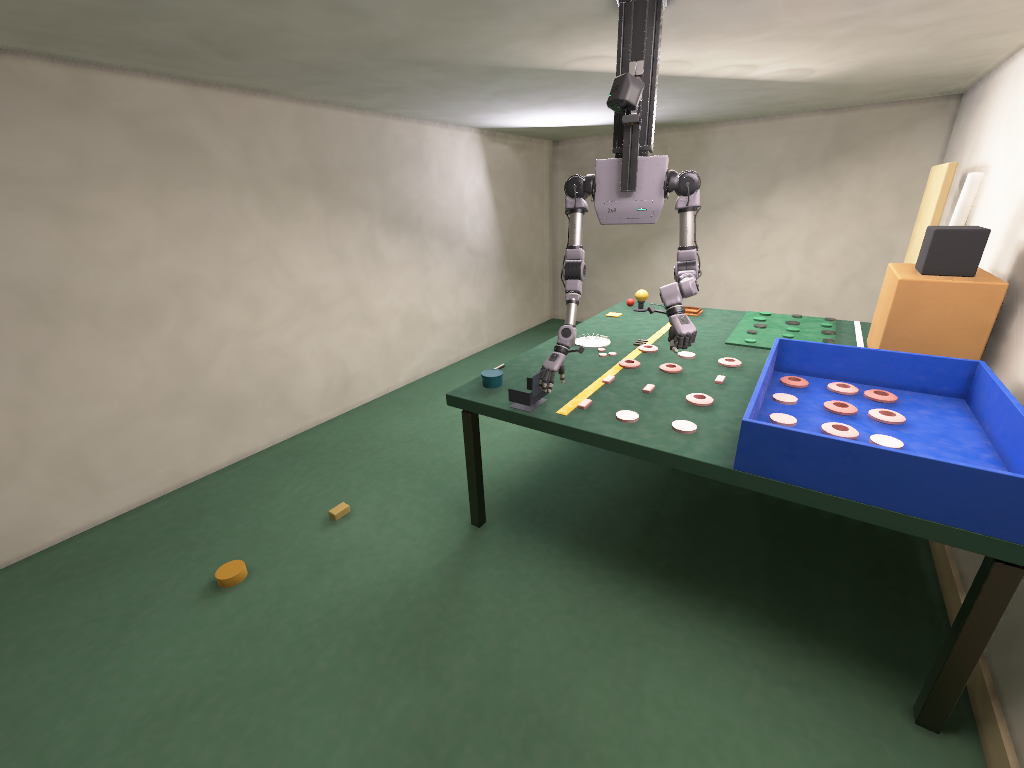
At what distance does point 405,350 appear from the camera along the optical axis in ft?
13.552

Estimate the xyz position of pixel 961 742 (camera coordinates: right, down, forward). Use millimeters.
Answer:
(1374, 1096, 1359)

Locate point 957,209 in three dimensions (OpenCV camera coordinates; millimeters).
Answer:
(2136, -837, 2131)

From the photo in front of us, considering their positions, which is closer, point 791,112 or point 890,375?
point 890,375

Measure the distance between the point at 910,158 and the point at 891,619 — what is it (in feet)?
13.331

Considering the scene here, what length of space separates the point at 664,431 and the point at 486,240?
3.682m

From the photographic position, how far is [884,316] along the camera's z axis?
2.141 meters

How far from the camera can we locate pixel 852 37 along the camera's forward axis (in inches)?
84.51

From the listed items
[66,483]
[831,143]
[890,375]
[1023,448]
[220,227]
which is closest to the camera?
[1023,448]

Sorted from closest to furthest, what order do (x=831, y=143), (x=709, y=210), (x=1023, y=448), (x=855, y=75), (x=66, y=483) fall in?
(x=1023, y=448)
(x=66, y=483)
(x=855, y=75)
(x=831, y=143)
(x=709, y=210)

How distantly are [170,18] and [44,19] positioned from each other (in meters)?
0.439

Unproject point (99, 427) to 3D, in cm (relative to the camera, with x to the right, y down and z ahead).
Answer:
(-221.6, 23.4, 238.8)

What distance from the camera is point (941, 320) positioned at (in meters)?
1.950

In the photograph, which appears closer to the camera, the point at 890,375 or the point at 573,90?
the point at 890,375

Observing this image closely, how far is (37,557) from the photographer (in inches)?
88.22

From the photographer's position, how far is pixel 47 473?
2.251 meters

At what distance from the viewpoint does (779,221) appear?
451.7 cm

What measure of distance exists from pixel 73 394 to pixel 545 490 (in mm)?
2531

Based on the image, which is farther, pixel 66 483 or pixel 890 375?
pixel 66 483

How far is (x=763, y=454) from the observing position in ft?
4.494

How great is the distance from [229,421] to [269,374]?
396 millimetres

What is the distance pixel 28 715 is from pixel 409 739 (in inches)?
52.78

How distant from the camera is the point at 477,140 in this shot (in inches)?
173.64
